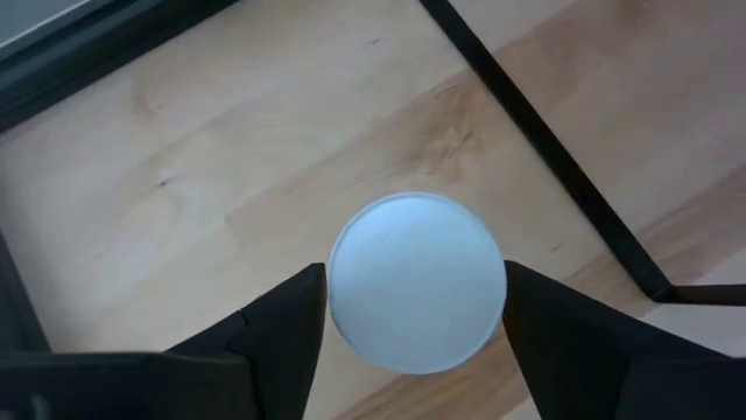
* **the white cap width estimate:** 4 centimetres.
